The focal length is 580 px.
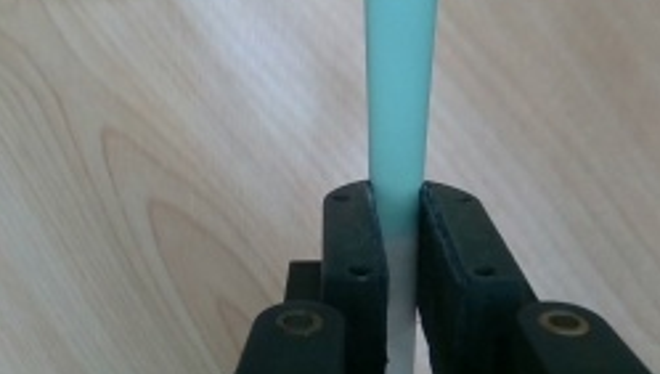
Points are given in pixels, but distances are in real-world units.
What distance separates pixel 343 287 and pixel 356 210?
0.79 inches

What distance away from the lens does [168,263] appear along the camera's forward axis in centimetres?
18.9

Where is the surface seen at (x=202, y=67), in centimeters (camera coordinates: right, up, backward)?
(-4.3, 4.1, -19.9)

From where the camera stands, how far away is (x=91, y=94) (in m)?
0.20

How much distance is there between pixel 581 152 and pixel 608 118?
17 millimetres

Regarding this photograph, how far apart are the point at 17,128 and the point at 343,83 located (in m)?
0.11

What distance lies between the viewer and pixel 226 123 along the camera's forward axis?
0.20 m

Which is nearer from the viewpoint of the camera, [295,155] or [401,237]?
[401,237]

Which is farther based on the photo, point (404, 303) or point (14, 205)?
point (14, 205)

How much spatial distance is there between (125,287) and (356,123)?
0.306 feet

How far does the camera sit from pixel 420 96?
87mm

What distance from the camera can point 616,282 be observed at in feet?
0.64

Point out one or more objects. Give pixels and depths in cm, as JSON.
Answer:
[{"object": "teal handle", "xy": [401, 35], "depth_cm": 8.1}]

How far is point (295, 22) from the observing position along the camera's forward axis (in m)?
0.20

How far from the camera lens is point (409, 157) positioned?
0.09 meters

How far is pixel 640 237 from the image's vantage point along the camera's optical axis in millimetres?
197

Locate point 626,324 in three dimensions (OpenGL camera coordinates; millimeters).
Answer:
(102, -47, -193)
